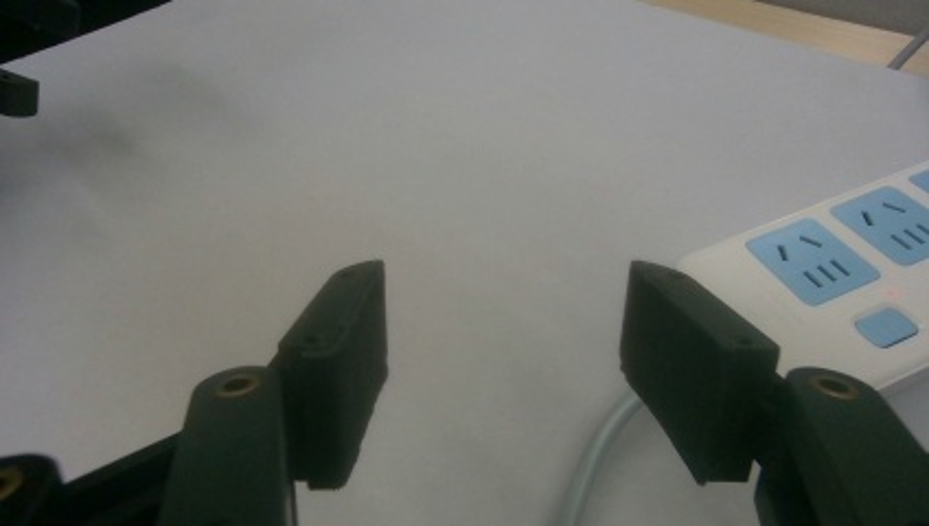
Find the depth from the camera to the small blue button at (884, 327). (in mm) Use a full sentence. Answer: The distance from the camera to the small blue button at (884, 327) is 160 mm.
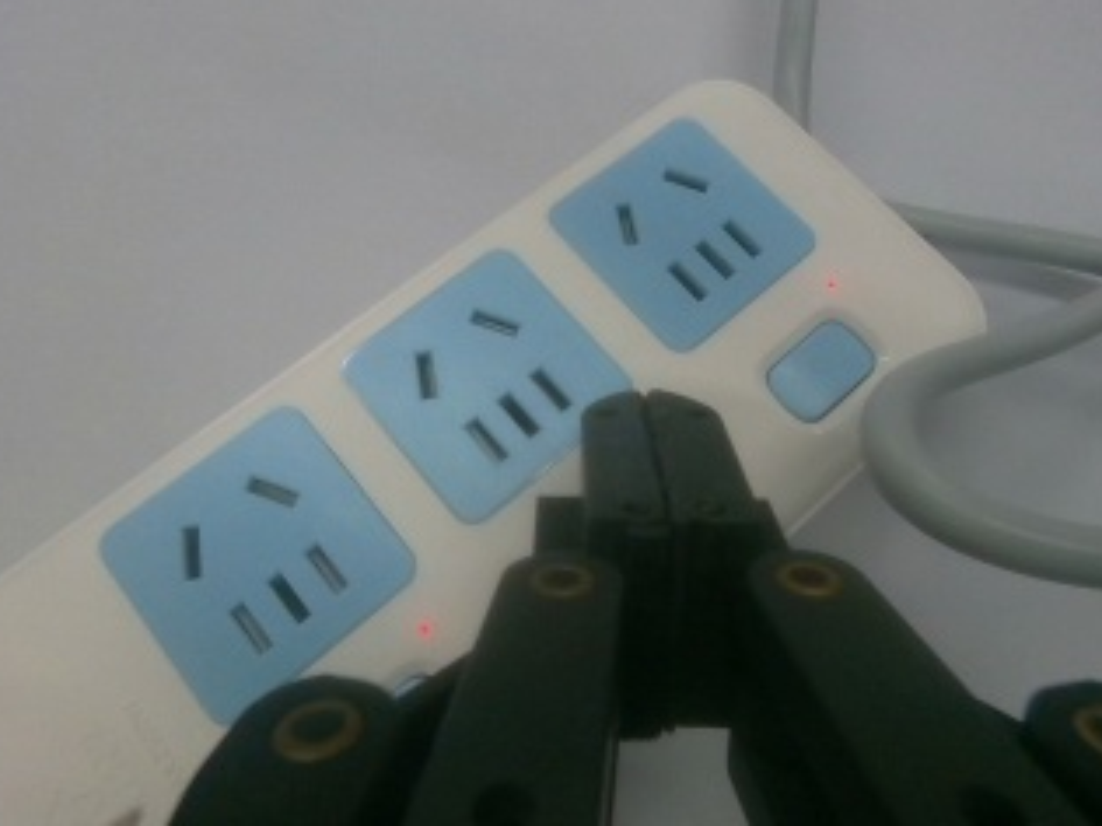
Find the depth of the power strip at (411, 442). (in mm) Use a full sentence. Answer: The distance from the camera to the power strip at (411, 442) is 113 mm.
